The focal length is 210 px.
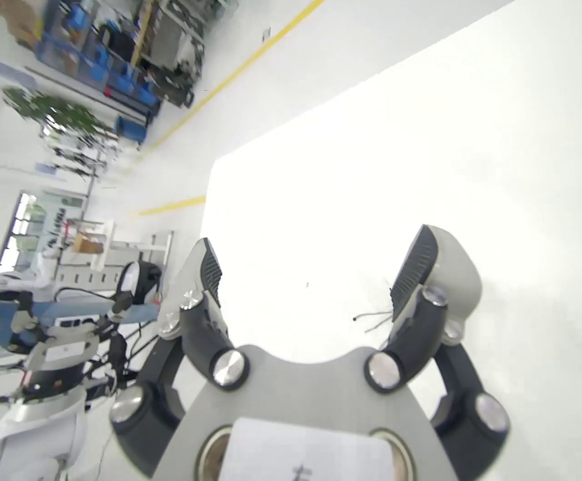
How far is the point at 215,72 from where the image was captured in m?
2.78

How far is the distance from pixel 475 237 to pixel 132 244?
10.647 feet

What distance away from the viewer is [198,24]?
308.0cm

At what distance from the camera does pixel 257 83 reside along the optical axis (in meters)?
2.02

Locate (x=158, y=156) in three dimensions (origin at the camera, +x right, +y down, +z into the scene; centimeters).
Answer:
(-279.2, -127.0, 376.0)

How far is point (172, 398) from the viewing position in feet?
0.22

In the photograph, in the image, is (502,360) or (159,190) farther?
(159,190)

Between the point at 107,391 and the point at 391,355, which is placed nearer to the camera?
the point at 391,355

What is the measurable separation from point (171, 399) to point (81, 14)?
5.27 metres

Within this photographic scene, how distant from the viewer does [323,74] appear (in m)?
1.46

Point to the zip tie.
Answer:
[378,313]

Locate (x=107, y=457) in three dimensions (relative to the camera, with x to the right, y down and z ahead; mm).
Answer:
(-2606, 3005, 2562)

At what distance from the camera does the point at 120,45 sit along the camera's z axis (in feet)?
9.90

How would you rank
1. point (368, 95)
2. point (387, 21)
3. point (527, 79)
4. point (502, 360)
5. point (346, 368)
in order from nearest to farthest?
point (346, 368)
point (502, 360)
point (527, 79)
point (368, 95)
point (387, 21)

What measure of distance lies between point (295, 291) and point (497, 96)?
0.41 metres

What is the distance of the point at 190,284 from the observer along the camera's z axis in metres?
0.09

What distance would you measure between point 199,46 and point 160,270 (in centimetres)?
342.6

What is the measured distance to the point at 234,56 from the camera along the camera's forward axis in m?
2.46
